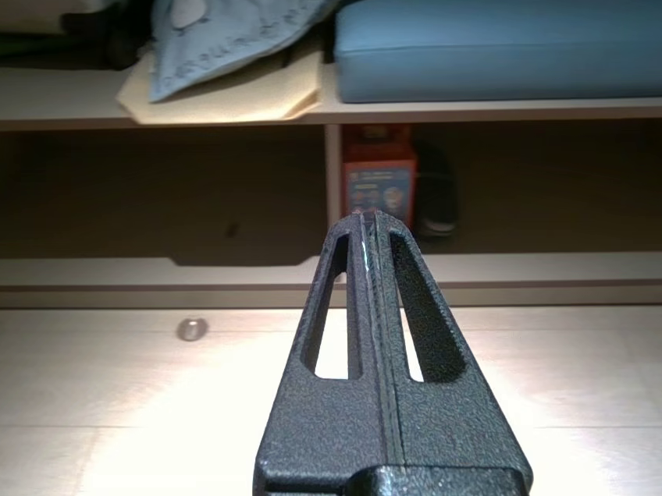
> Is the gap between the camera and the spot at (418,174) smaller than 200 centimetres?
yes
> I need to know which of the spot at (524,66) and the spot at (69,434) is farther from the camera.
Of the spot at (524,66) and the spot at (69,434), the more distant from the viewpoint is the spot at (69,434).
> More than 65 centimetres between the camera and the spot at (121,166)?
yes
